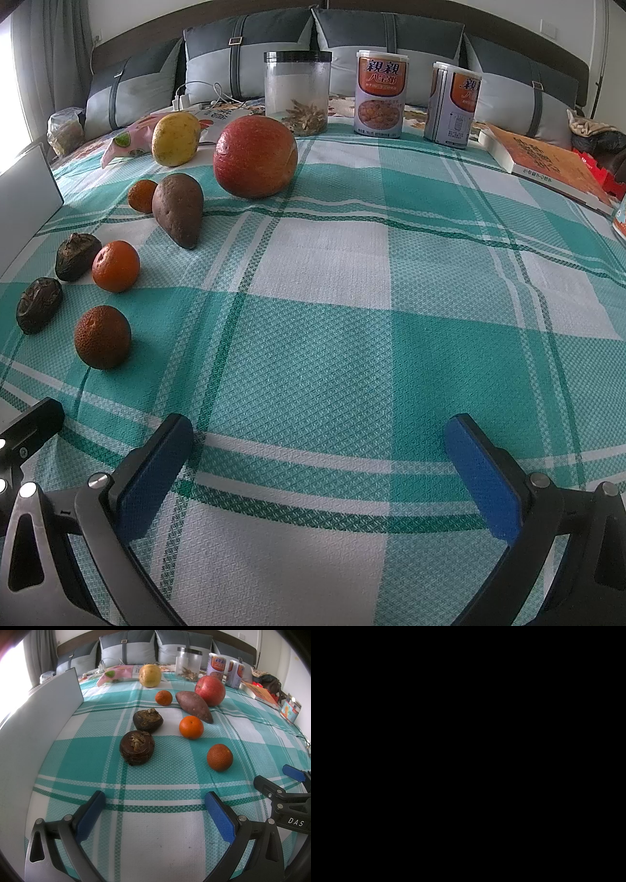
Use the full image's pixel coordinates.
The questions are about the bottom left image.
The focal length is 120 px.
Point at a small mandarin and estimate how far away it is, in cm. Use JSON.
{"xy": [163, 697], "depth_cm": 19.5}
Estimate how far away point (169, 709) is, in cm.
20.1
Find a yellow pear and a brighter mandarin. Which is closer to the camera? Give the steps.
Yellow pear: pixel (150, 675), depth ~ 23.6 cm
Brighter mandarin: pixel (191, 727), depth ~ 14.1 cm
Compare the depths: 14.1 < 23.6
Closer: brighter mandarin
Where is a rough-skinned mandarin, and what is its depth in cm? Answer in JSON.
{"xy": [219, 757], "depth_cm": 11.2}
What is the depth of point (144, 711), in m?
0.155
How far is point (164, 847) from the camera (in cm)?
8.2
